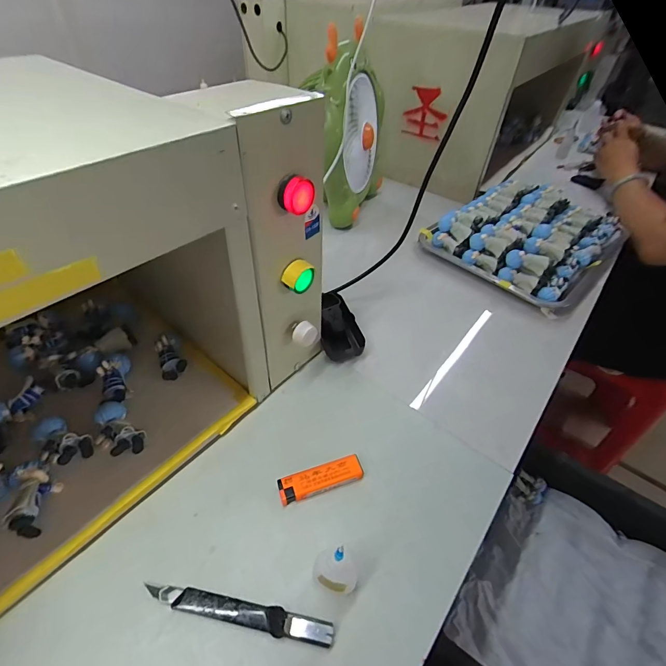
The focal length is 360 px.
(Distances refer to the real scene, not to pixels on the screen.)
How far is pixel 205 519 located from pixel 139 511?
5.6cm

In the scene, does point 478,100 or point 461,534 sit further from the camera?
point 478,100

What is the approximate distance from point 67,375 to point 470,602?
2.076ft

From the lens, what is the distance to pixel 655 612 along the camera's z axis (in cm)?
58.6

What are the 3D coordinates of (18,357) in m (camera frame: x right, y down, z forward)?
(-0.343, 0.027, 0.395)

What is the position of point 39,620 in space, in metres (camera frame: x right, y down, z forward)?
(-0.213, 0.209, 0.263)

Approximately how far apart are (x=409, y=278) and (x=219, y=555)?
17.55 inches

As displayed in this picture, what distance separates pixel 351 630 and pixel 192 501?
169 mm

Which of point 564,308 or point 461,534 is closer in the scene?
point 461,534

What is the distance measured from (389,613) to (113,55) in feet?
7.870

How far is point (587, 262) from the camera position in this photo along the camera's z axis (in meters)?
0.559

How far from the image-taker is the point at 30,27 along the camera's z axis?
1604 mm

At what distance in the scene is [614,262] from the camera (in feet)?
1.942

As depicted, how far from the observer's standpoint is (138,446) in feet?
1.134

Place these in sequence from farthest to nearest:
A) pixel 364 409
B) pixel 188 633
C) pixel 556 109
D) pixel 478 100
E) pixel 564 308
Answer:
pixel 556 109 > pixel 478 100 > pixel 564 308 > pixel 364 409 > pixel 188 633

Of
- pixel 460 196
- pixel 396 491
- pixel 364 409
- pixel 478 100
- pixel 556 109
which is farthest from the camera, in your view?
pixel 556 109

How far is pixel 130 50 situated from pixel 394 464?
89.05 inches

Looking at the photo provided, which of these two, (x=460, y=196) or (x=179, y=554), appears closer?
(x=179, y=554)

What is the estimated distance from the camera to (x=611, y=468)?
3.934ft

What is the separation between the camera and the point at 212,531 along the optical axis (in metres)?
0.316

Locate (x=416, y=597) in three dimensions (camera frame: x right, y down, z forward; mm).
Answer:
(67, 212, 291)

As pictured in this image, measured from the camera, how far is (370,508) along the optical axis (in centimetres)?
33.9

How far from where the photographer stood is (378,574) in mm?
302
